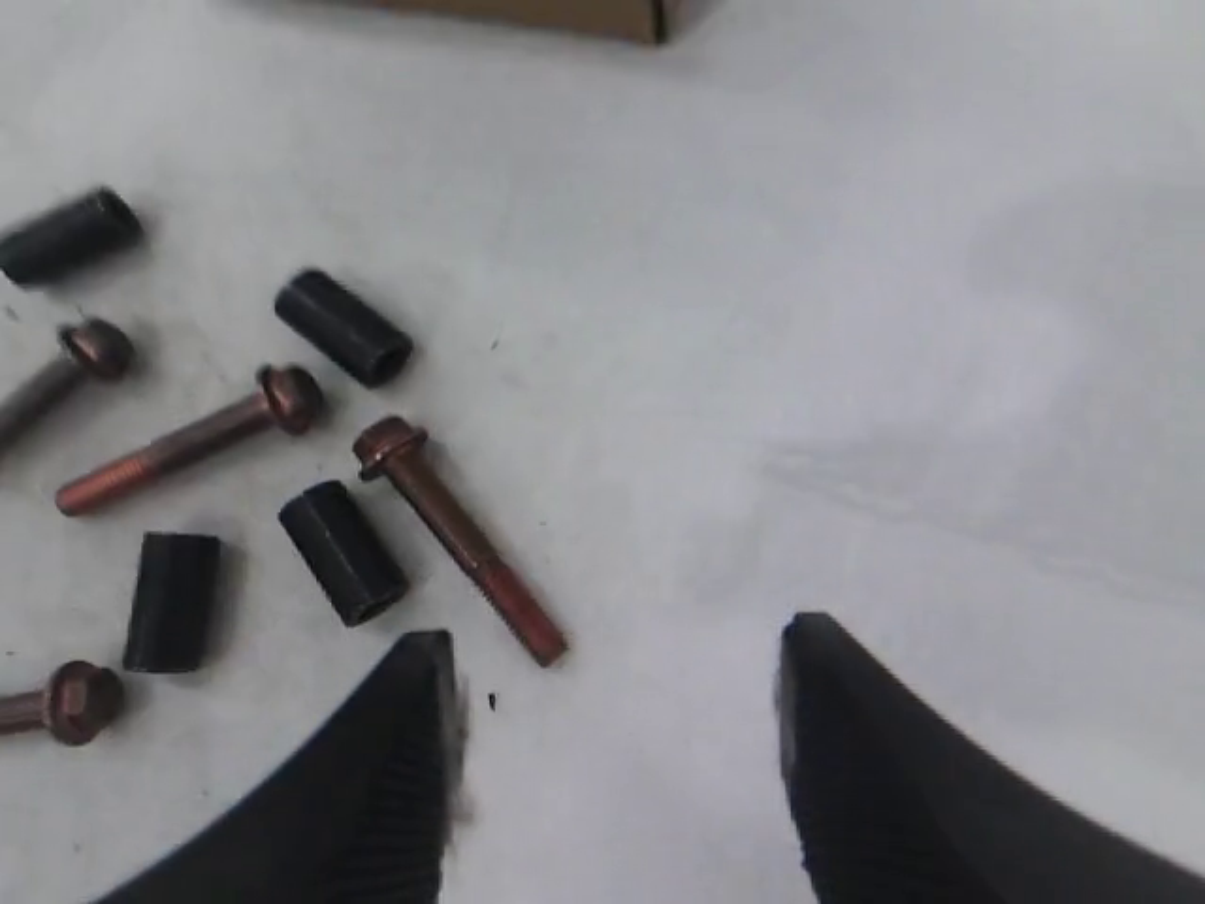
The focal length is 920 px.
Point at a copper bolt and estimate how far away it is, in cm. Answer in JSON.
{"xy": [462, 539], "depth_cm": 22.9}
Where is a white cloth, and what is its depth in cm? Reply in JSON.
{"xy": [904, 341], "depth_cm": 23.7}
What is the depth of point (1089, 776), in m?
0.215
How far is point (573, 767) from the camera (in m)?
0.225
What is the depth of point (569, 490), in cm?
23.8
